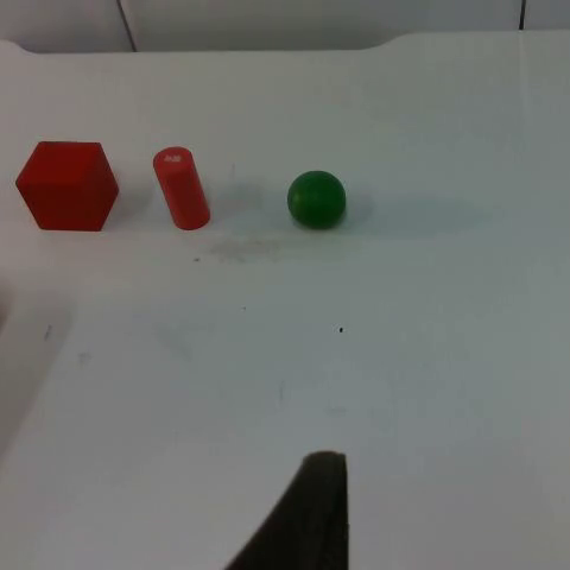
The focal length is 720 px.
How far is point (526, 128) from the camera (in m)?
0.63
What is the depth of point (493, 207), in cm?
56.7
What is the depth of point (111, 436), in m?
0.45
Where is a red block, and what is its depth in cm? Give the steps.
Position in the image: (65, 183)
Edge pixels: (65, 230), (67, 143)
Span in the image = sqrt((67 - 65)**2 + (230 - 143)**2) = 87 px
Real span ~ 6.6 cm
Depth = focal length * real span / span in the image = 720 * 6.6 / 87 = 54.6 cm
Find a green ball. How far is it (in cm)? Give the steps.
Position in the image: (316, 201)
Edge pixels: (287, 200), (344, 200)
Span in the image = 344 - 287 = 57 px
Real span ~ 4.2 cm
Depth = focal length * real span / span in the image = 720 * 4.2 / 57 = 53.1 cm
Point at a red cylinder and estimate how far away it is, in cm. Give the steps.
Position in the image: (173, 163)
Edge pixels: (168, 147), (193, 228)
Span in the image = sqrt((193 - 168)**2 + (228 - 147)**2) = 85 px
Real span ~ 6.4 cm
Depth = focal length * real span / span in the image = 720 * 6.4 / 85 = 54.2 cm
